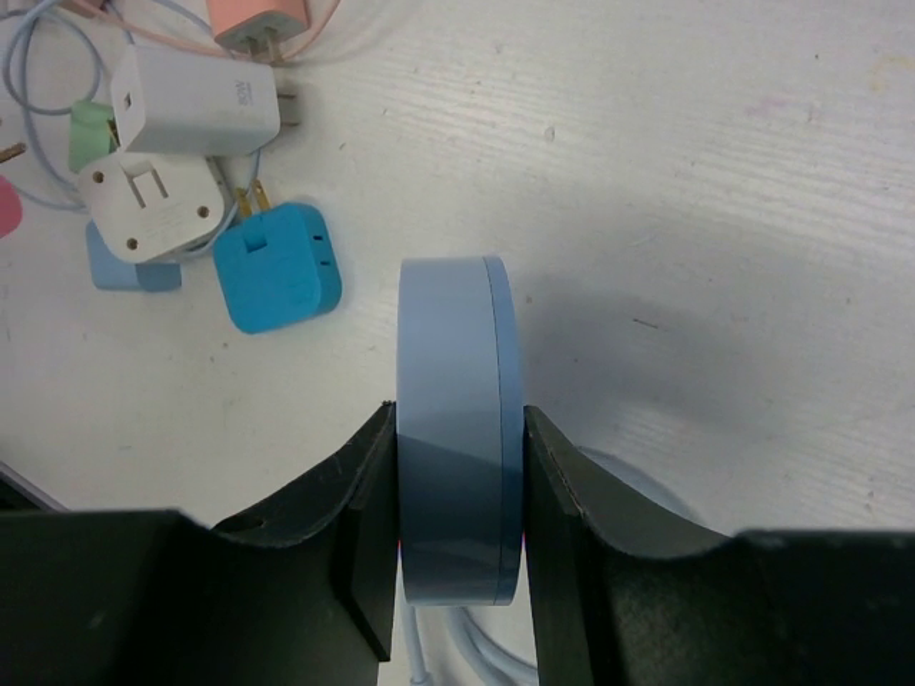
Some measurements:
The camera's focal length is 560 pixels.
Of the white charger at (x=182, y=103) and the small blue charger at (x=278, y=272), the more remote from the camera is the small blue charger.
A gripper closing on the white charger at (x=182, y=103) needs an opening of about 1.8 in.
